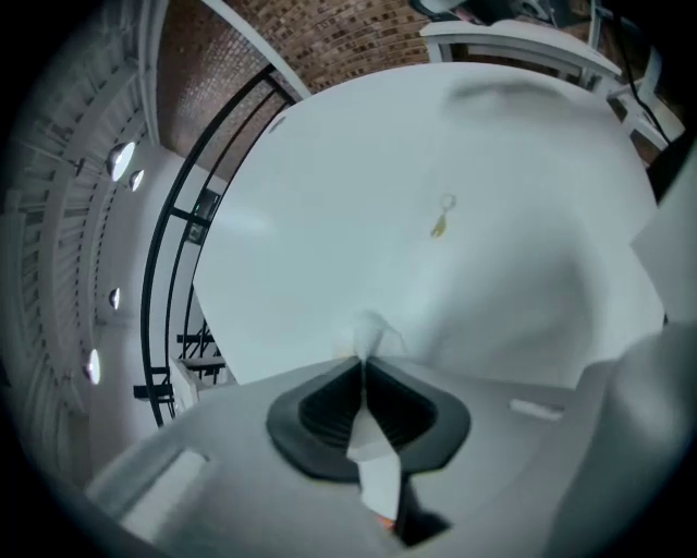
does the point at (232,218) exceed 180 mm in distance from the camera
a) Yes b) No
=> a)
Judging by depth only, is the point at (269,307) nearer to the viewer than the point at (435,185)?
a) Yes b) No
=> b)
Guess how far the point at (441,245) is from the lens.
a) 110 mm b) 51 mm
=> a)
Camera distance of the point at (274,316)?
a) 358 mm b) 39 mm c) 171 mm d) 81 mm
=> c)
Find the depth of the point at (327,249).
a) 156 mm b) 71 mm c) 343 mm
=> a)
